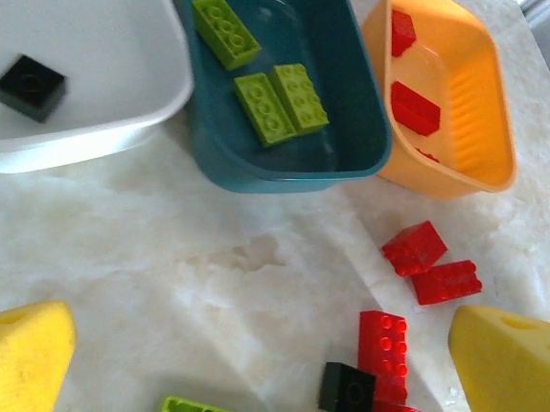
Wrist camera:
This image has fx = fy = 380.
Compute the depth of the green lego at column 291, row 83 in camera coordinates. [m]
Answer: It's roughly 0.337 m from the lens.
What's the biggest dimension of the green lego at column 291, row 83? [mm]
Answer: About 67 mm.
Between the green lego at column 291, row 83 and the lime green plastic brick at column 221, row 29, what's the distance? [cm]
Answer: About 7.7 cm, straight-line.
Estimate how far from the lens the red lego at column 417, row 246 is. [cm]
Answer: About 32.1 cm.
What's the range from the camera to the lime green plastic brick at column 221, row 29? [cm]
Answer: Maybe 32.6 cm.
